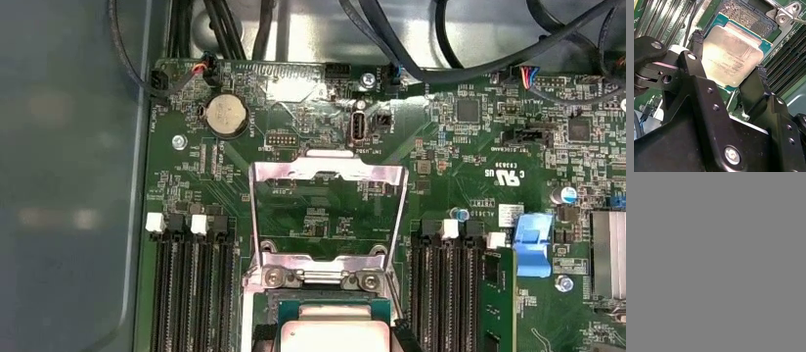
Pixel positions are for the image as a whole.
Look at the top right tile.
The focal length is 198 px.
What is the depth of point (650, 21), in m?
0.169
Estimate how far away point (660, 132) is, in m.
0.065
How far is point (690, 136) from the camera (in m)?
0.069
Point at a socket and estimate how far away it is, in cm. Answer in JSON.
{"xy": [748, 15], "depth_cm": 16.2}
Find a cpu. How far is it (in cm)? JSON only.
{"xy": [737, 49], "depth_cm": 13.7}
